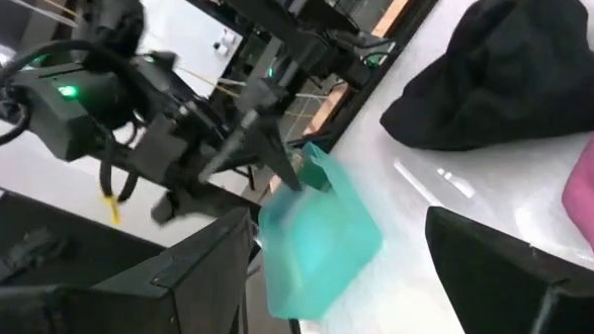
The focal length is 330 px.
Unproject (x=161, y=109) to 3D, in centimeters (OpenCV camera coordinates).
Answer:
(-12.4, -5.2, 30.5)

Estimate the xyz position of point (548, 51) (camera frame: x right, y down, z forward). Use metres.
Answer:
(0.208, -0.096, 0.259)

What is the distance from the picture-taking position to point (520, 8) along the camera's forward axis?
29.1 centimetres

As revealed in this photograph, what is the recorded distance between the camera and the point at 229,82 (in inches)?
117.12

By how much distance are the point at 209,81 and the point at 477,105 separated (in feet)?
9.560

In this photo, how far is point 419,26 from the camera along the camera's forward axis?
1.929 ft

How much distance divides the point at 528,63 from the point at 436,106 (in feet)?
0.359

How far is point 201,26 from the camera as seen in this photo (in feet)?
9.271

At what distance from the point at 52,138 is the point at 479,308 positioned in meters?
0.311

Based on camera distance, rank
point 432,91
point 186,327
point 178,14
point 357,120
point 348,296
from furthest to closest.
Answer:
1. point 178,14
2. point 357,120
3. point 348,296
4. point 432,91
5. point 186,327

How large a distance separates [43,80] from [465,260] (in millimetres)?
316

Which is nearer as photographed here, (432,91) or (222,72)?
(432,91)

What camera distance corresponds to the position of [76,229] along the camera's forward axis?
6.562 ft

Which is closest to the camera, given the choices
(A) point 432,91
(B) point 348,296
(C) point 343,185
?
(A) point 432,91

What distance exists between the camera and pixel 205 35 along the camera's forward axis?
285.1 cm

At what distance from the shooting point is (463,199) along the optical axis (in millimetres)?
351

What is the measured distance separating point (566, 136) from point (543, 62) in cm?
7.5

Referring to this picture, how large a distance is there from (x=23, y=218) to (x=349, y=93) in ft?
6.768

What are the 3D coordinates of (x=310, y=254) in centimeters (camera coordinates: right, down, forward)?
(2.3, 14.9, 56.0)

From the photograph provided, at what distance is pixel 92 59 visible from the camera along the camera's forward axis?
0.300 m

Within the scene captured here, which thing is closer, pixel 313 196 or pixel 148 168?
pixel 148 168

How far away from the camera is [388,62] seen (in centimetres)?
61.0

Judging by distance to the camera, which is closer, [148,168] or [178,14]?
[148,168]
